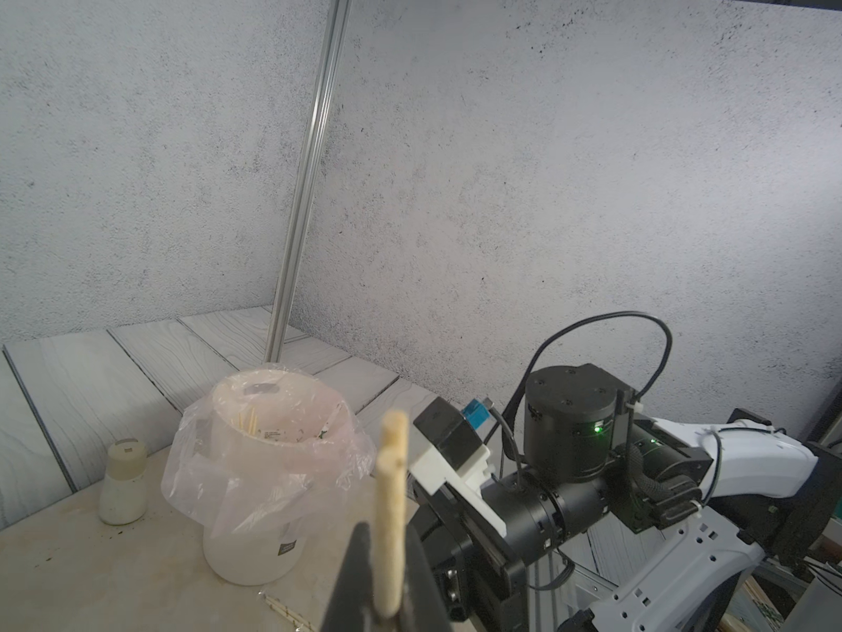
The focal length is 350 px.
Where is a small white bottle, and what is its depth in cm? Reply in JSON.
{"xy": [124, 490], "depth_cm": 51.2}
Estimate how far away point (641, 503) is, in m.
0.260
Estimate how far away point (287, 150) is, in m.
0.753
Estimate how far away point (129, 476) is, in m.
0.511
